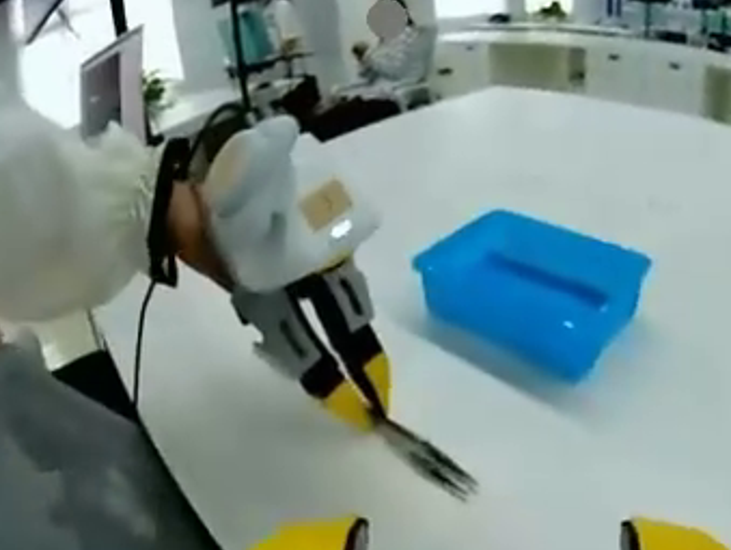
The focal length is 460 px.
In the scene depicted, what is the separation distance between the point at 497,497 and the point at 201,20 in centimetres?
479.9

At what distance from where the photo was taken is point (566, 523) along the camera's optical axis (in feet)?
0.690

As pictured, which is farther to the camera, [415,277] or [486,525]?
[415,277]

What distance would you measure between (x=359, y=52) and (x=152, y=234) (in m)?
2.489

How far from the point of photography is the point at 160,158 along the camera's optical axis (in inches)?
9.76

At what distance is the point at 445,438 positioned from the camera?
0.283m

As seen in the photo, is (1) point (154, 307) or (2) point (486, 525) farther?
(1) point (154, 307)

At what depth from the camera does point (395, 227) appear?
0.547m

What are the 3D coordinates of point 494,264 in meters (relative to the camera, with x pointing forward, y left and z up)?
(0.432, -0.125, 0.011)

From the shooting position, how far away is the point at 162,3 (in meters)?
3.513

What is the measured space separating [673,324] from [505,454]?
191mm

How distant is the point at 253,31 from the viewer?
1.726m

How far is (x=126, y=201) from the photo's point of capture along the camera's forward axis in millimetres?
244

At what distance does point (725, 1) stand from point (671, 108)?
3547 millimetres

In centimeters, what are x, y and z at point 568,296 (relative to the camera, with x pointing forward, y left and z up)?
(37.2, -17.7, -1.8)

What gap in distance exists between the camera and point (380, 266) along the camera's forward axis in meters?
0.481

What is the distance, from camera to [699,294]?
33.4cm

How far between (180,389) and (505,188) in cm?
46.7

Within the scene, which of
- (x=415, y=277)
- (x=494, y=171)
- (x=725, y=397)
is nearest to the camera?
(x=725, y=397)

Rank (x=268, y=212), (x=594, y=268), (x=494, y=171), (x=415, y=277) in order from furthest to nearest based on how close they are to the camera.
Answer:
(x=494, y=171) > (x=415, y=277) > (x=594, y=268) > (x=268, y=212)

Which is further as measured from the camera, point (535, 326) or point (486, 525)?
point (535, 326)

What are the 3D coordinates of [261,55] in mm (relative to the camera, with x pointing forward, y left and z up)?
(1764, 488, 921)

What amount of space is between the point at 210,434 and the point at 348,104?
2.256 metres
